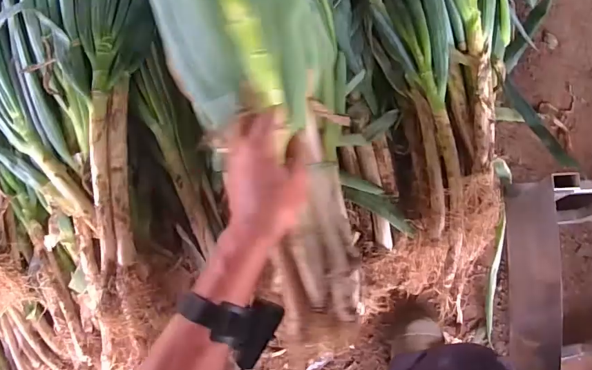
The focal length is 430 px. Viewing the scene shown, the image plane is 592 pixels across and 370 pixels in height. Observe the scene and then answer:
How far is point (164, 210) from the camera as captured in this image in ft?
2.272

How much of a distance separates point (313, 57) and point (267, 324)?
34.9cm

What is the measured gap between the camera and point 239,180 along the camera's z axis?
0.396 metres

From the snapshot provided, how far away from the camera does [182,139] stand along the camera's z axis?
25.98 inches

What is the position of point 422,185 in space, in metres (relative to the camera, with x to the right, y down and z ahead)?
(0.219, 0.002, 0.715)

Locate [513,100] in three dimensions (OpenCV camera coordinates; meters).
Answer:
(0.451, -0.172, 0.789)

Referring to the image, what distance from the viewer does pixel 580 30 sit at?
32.82 inches

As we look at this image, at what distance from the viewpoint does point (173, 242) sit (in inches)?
28.11

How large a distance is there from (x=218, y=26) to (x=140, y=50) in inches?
8.87

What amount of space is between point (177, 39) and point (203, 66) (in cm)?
6.0

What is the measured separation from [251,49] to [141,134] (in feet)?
0.905

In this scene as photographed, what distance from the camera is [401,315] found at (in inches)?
29.95

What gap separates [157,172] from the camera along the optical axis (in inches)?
26.56

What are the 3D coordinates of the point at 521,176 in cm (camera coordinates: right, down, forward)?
(46.2, -1.3, 78.6)

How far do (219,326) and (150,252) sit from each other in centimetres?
33.1

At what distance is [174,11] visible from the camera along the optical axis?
494 millimetres

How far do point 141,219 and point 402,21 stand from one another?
0.562 meters

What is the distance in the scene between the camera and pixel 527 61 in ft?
2.733
